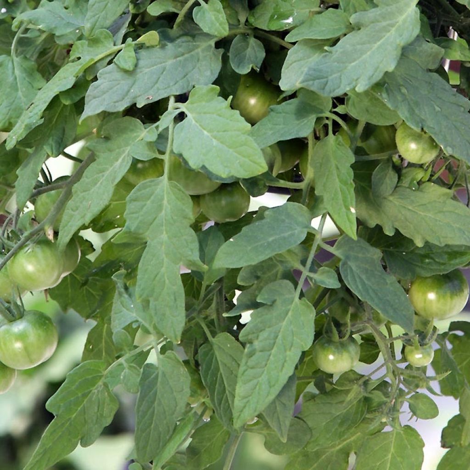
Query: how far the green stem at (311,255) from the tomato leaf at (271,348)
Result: Around 6.3 cm, point to point.
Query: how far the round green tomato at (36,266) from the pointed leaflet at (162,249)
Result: Around 12.4 cm, point to point.
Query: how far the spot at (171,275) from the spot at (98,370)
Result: Around 12.4 cm, point to point.
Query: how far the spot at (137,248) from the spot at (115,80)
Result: Around 13.7 cm, point to point.
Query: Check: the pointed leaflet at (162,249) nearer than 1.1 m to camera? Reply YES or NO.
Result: YES
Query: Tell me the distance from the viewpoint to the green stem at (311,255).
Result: Close to 54.4 cm.
